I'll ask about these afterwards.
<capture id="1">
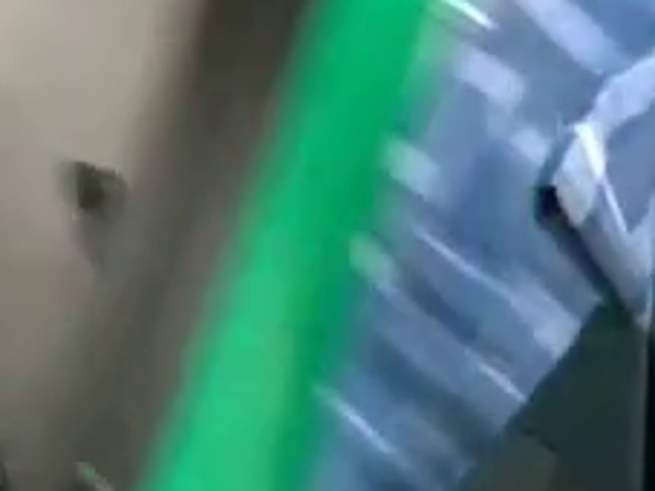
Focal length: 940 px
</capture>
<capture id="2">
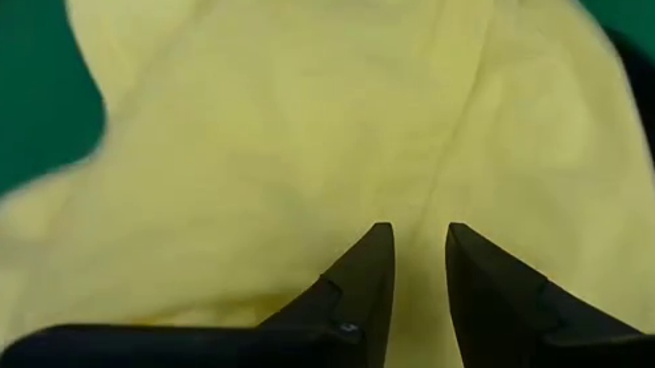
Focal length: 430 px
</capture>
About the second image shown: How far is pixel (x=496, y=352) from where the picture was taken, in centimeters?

7.0 cm

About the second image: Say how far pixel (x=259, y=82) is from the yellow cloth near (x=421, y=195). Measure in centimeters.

7.2 cm

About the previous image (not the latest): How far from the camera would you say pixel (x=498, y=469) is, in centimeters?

6.5 cm

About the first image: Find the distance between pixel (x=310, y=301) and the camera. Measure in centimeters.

17.1 cm

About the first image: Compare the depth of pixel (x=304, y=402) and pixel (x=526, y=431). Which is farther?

Pixel (x=304, y=402)

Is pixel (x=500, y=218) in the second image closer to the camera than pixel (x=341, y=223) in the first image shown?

Yep

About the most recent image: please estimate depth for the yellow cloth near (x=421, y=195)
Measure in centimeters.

13.5 cm

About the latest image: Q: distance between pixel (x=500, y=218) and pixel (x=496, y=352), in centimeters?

6.6 cm

